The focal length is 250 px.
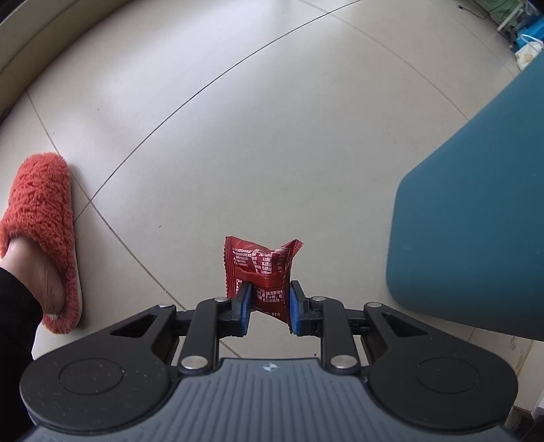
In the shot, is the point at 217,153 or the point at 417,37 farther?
the point at 417,37

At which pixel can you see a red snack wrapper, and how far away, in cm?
[261, 263], 12.7 cm

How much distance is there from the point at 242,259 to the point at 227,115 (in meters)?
0.254

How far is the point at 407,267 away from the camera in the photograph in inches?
9.49

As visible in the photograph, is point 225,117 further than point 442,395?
Yes

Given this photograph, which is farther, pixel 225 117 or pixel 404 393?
pixel 225 117

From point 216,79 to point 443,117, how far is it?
0.399 meters

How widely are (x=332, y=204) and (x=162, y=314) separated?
0.847ft

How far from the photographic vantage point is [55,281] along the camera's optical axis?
0.779 feet

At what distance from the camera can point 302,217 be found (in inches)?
11.88

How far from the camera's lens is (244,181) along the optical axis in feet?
1.001

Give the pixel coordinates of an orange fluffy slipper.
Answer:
[40,235]

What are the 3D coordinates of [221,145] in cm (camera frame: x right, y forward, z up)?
(-6.1, 31.1, 10.0)

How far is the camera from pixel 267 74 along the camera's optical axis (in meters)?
0.337

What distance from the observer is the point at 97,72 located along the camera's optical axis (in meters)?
0.322

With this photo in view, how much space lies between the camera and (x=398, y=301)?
281mm

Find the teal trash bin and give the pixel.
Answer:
(475, 218)

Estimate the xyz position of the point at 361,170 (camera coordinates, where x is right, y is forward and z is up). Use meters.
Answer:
(0.124, 0.319, 0.070)

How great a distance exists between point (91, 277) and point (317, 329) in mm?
312

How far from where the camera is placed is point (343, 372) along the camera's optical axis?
55 millimetres
